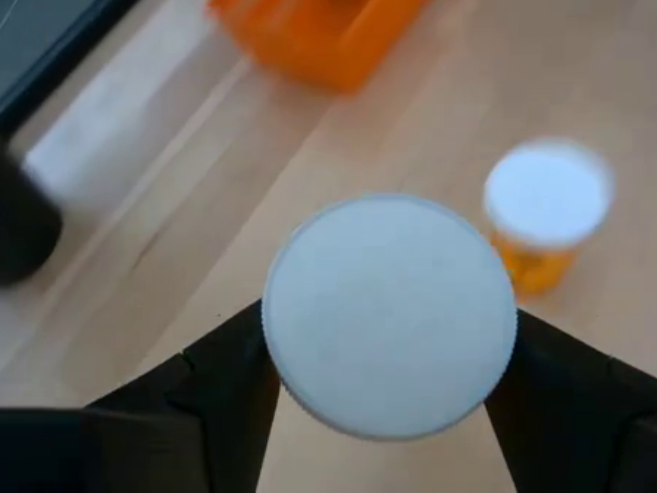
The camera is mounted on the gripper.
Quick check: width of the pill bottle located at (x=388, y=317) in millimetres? Best guess: 49 millimeters.
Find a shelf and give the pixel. No shelf in view, so I can't say.
